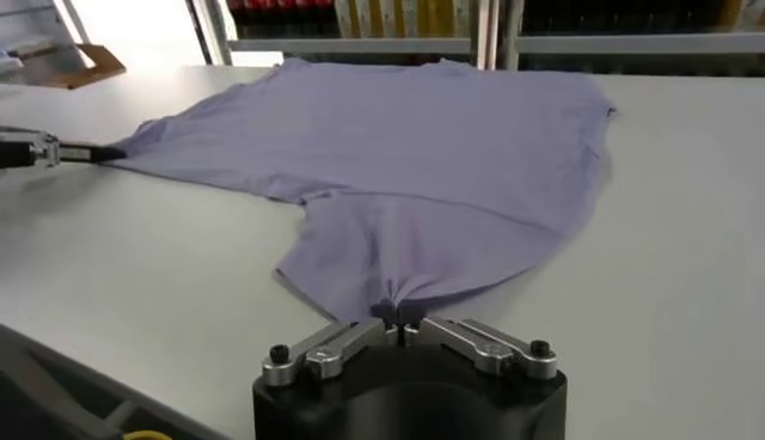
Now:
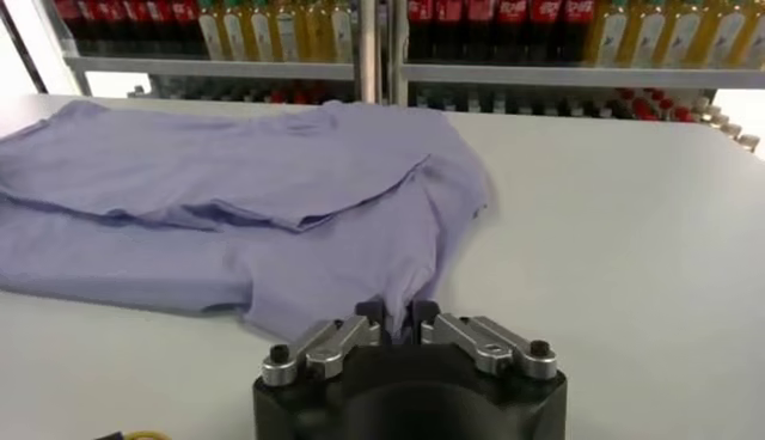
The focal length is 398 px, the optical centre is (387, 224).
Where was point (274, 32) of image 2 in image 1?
[398, 11]
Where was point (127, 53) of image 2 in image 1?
[273, 35]
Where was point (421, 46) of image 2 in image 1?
[536, 18]
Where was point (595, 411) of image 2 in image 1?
[666, 269]
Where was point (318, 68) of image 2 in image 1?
[436, 43]
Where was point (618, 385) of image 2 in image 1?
[689, 258]
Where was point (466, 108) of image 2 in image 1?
hidden
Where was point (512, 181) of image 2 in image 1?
[618, 127]
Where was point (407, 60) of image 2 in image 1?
[521, 33]
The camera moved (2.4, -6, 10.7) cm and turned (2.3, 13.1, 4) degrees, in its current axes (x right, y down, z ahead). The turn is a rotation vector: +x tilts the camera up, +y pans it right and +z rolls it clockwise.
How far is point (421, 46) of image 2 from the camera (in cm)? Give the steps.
In image 1: (536, 18)
Lens distortion: small
Corrected for the turn = (536, 18) rotated by (-2.3, -13.1, -4) degrees = (424, 42)
Shift in y = 42 - 46 = -4 px, too small to triangulate
Estimated depth ≈ 96.5 cm
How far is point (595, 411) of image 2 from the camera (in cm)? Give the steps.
In image 1: (666, 269)
Lens distortion: small
Corrected for the turn = (666, 269) rotated by (-2.3, -13.1, -4) degrees = (551, 265)
Shift in y = 265 - 411 = -146 px
Pixels from centre = 265 - 224 = 41 px
Depth = (focal length * move down - pixels from centre * move ahead) / shift = (398 * (-6) - 41 * 10.7) / (-146) = (-2388 - 438.7) / (-146) = -2826.7 / (-146) = 19.4 cm
